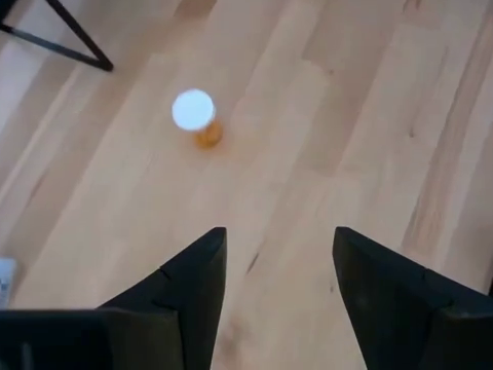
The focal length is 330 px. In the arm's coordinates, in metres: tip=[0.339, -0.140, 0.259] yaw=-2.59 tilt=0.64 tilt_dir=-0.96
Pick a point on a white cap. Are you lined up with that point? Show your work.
White cap: pixel (194, 108)
Where the gripper would land if lowered straight down: (271, 275)
Offset right in the picture ≈ -0.077 m
Offset up in the picture ≈ 0.167 m
Picture right, in the arm's axes = (cos(yaw), sin(yaw)) = (cos(-2.59), sin(-2.59)) = (-0.852, -0.524)
Picture up, in the arm's axes = (-sin(yaw), cos(yaw)) = (0.524, -0.852)
Move = offset right × picture right + offset up × picture up = -0.077 × (-0.852, -0.524) + 0.167 × (0.524, -0.852) = (0.153, -0.102) m
Goal = tip + move = (0.339, -0.140) + (0.153, -0.102) = (0.492, -0.242) m
Distance to move = √(0.153² + (-0.102)²) = 0.184 m
Lined up (within 0.02 m)? 0.184 ≥ 0.02, so no
